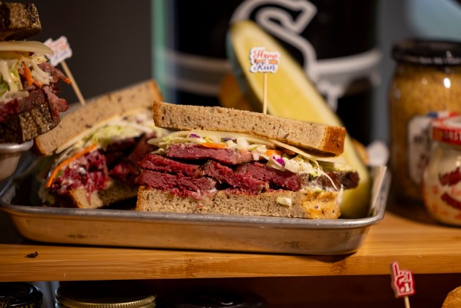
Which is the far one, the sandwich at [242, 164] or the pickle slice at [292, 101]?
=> the pickle slice
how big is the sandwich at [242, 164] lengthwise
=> roughly 12.3cm
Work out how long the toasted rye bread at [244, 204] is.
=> roughly 11.3cm
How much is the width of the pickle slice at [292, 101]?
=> roughly 3.3cm
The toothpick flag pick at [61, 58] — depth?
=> roughly 64.8cm
